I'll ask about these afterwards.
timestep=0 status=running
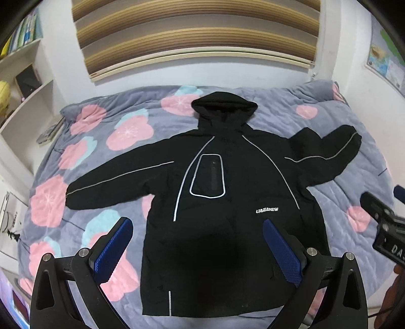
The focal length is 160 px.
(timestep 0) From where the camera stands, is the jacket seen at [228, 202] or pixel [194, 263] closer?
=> pixel [194, 263]
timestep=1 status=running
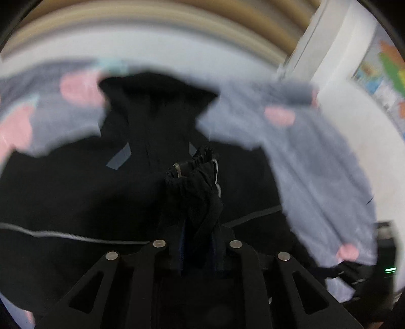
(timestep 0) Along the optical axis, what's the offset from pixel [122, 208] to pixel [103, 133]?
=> 22.4 centimetres
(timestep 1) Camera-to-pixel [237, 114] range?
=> 48.7 centimetres
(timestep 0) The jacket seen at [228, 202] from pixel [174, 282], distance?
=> 27.2 centimetres
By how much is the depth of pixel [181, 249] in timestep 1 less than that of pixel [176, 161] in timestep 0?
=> 46.3 centimetres
